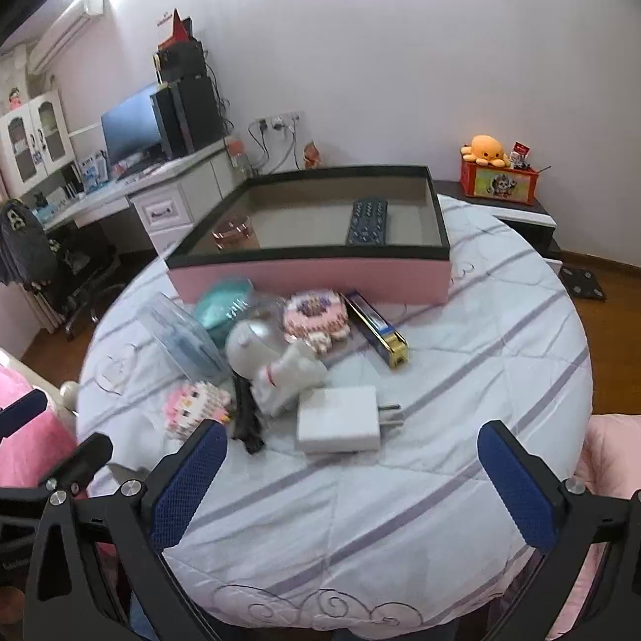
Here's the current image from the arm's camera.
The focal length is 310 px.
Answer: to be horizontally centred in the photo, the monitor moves right.
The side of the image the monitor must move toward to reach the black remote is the right.
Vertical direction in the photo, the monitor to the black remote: down.
